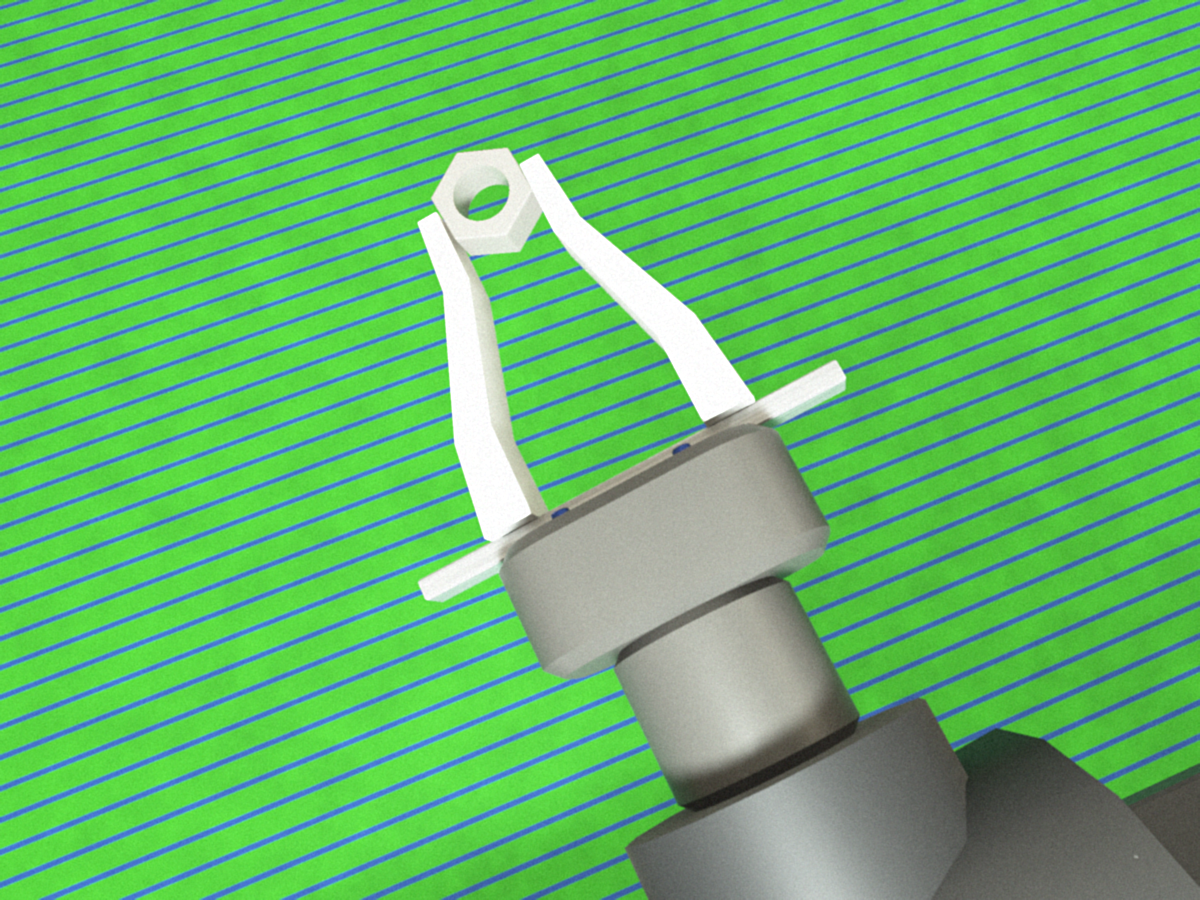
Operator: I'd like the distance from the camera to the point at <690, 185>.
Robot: 144.6 cm
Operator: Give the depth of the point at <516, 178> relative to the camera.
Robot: 31.3 cm
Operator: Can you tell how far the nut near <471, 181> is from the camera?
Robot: 32.3 cm
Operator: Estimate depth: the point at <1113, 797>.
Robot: 24.0 cm
